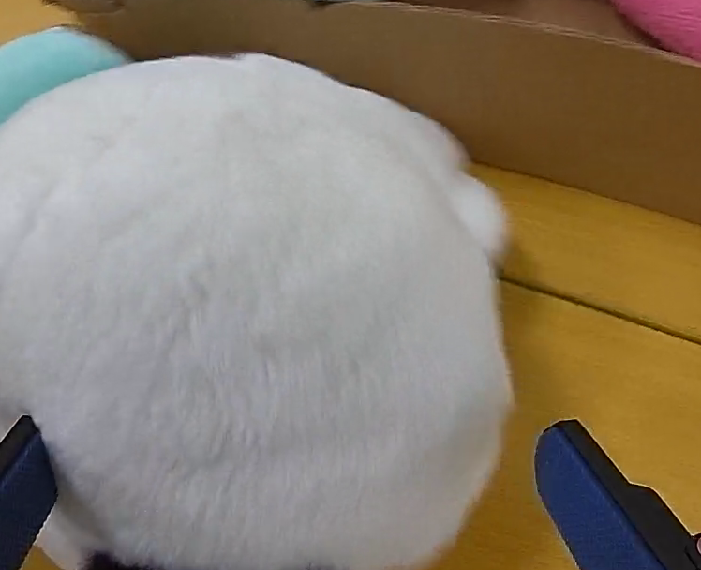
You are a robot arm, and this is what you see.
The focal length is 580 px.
**Question:** What's the length of the vector from the spot at pixel <604, 470> to the spot at pixel <604, 391>? Measure in centimeters. Digits only.
**Answer:** 9.6

**Question:** What distance separates the spot at pixel <543, 171> from the camera? Measure in centimeters. Digits only.
**Answer:** 22.5

**Question:** What's the distance to the spot at pixel <158, 7> from the camera position? Measure in centimeters. Digits only.
**Answer:** 22.8

**Question:** depth from camera for the spot at pixel <604, 470>
Measure in centimeters. Digits only.
**Answer:** 9.1

**Question:** Report the depth value at the spot at pixel <499, 79>. Measure in centimeters. Digits only.
**Answer:** 19.0

**Question:** The spot at pixel <53, 234> closer than 20 centimeters to the lens?
**Answer:** Yes

**Question:** Work out whether the spot at pixel <604, 391> or the spot at pixel <281, 459> is the more distant one.
**Answer:** spot at pixel <604, 391>

**Question:** Length of the straight line joining the spot at pixel <158, 7> and the spot at pixel <281, 459>? Measure in centimeters. Digits only.
**Answer:** 21.4

